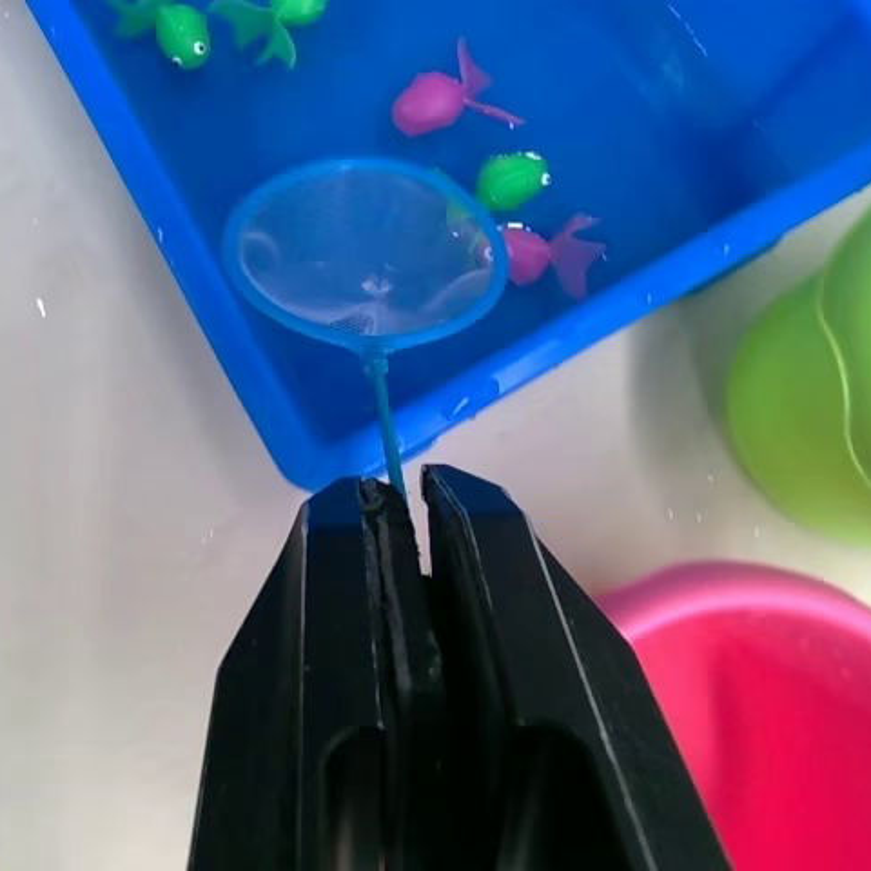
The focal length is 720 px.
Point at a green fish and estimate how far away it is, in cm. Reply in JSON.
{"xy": [510, 180], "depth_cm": 23.3}
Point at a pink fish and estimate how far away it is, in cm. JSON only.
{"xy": [434, 100], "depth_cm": 23.5}
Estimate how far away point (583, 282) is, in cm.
24.2
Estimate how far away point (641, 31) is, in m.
0.245
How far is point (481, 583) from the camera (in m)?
0.067
